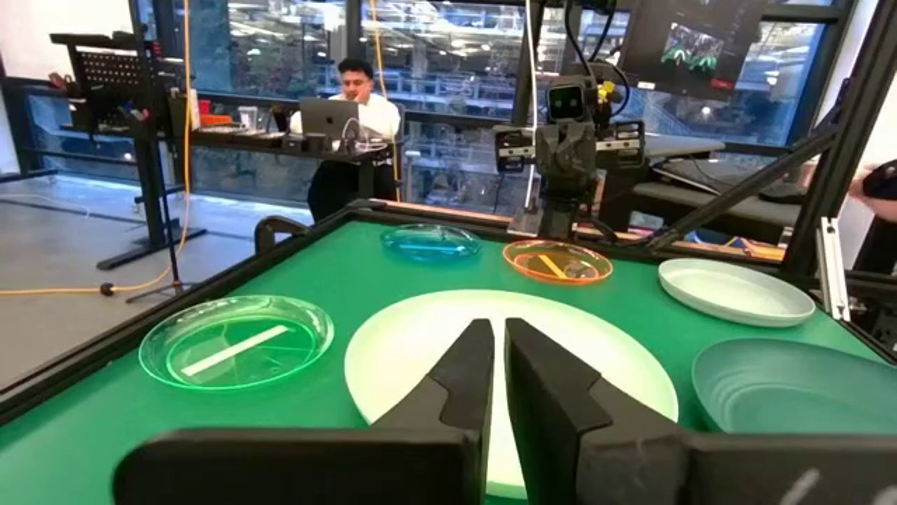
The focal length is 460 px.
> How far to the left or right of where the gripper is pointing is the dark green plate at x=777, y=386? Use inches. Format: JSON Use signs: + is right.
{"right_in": 11.6}
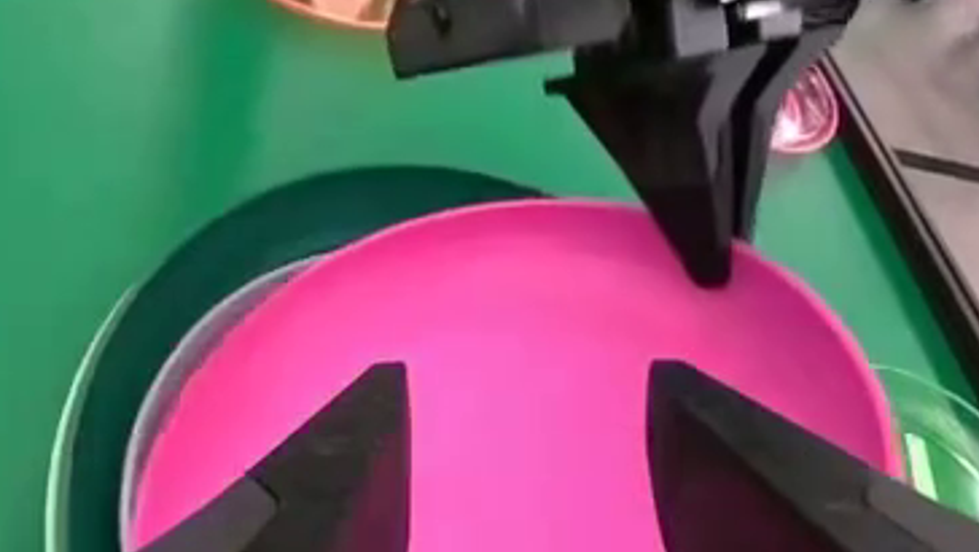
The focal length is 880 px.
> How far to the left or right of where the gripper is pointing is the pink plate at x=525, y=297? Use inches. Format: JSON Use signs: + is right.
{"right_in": 0.6}
